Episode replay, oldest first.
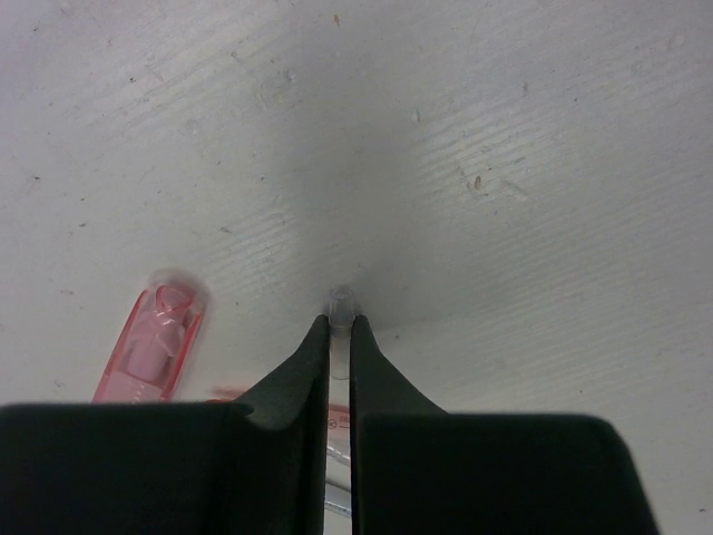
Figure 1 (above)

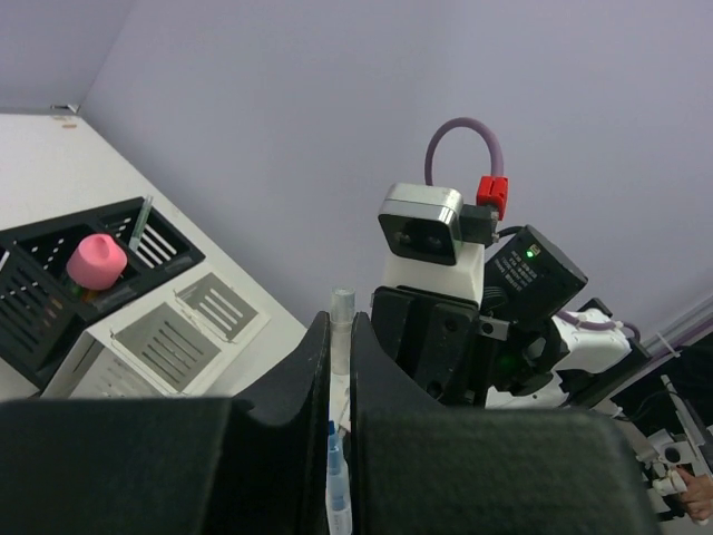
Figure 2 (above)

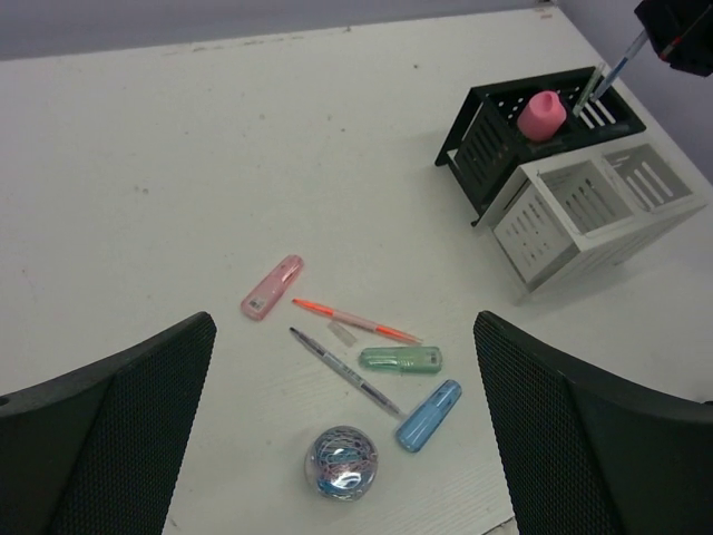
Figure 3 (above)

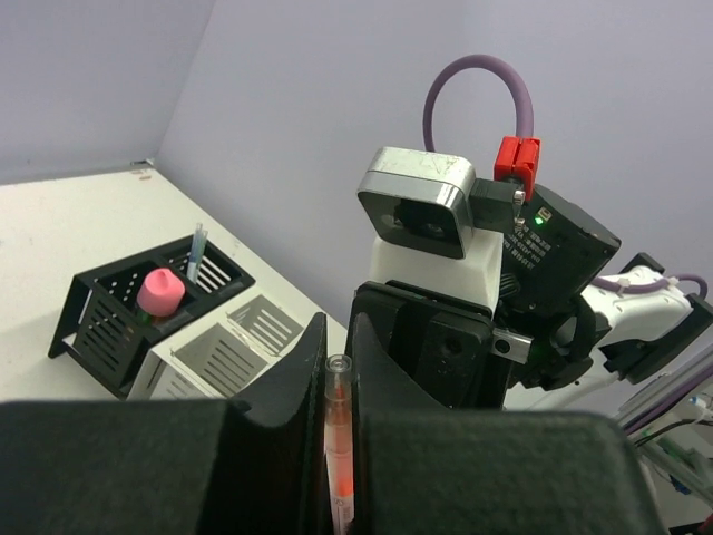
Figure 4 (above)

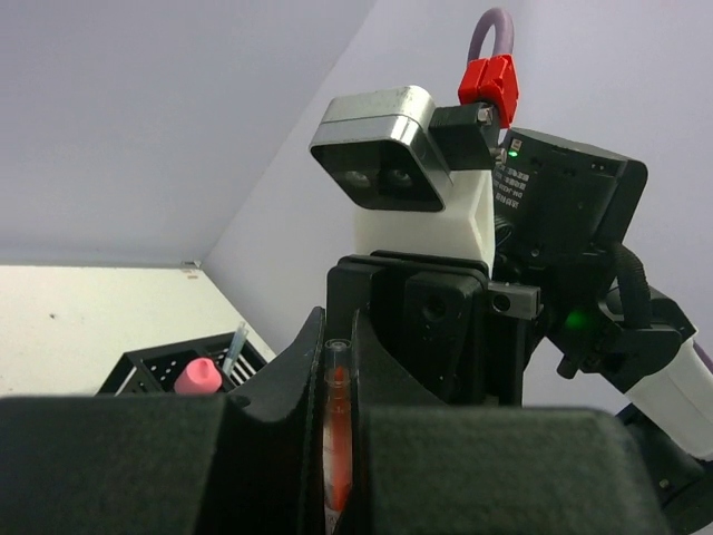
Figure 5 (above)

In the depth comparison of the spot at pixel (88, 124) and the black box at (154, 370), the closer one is the black box at (154, 370).
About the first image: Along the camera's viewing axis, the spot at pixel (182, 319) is 14.1 centimetres out.
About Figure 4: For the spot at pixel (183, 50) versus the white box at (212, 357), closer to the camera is the white box at (212, 357).
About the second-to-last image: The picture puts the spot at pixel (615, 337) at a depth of 37.1 centimetres.
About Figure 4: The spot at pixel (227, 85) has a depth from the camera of 84.0 centimetres.
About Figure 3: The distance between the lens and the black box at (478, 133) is 50.1 centimetres.
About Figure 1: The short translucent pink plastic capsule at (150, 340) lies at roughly 14.2 centimetres from the camera.
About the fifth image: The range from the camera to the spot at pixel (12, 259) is 65.1 centimetres.
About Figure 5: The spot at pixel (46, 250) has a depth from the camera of 69.0 centimetres.
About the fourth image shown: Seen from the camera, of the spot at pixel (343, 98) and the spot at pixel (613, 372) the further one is the spot at pixel (343, 98).
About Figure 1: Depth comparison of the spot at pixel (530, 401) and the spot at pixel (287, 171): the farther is the spot at pixel (530, 401).
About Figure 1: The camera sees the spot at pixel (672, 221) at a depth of 12.8 centimetres.
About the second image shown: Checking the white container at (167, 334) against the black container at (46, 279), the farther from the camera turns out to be the white container.
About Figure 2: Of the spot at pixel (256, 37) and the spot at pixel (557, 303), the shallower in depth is the spot at pixel (557, 303).
